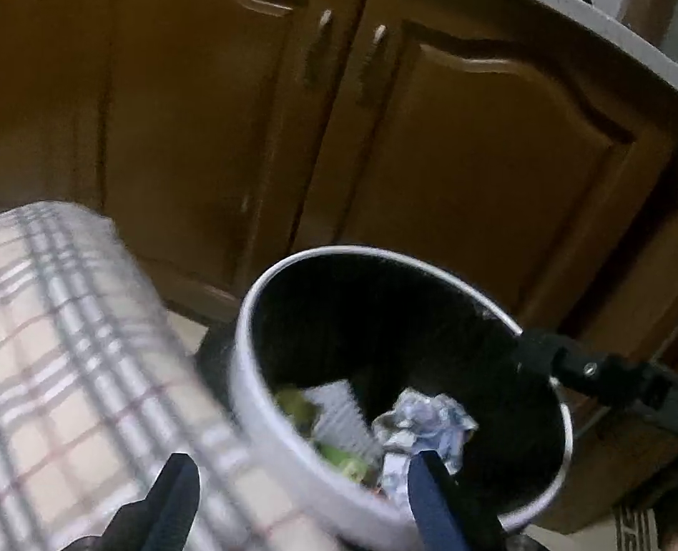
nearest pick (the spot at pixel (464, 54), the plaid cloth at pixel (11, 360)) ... The plaid cloth at pixel (11, 360)
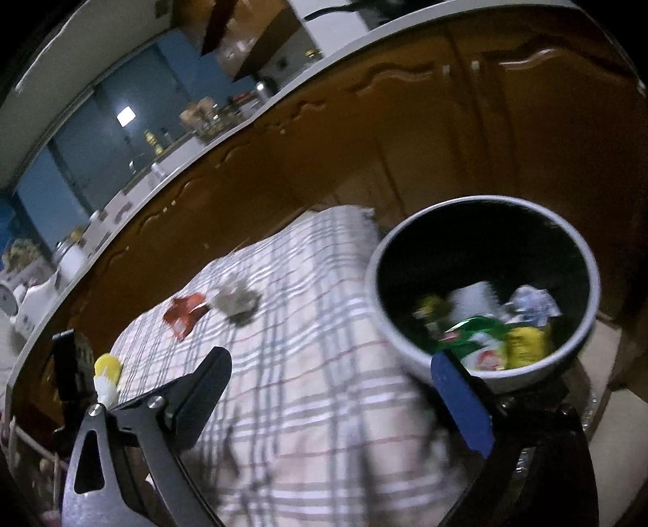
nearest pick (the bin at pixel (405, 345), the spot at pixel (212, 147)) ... The bin at pixel (405, 345)
